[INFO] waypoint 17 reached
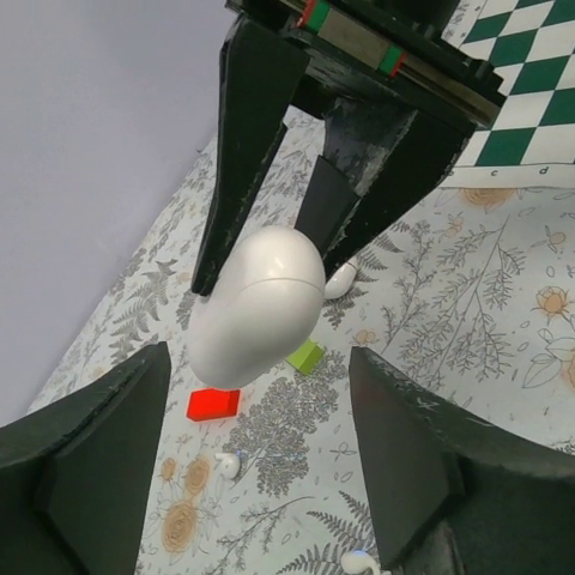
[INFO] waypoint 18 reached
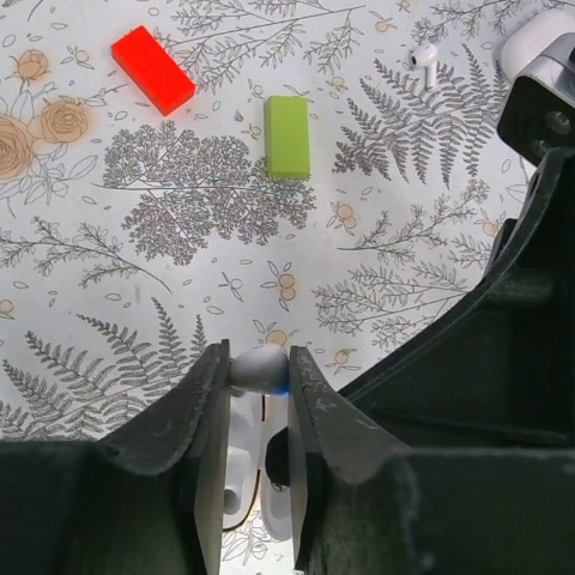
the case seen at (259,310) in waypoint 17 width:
3.2 cm
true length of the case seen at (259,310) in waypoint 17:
5.5 cm
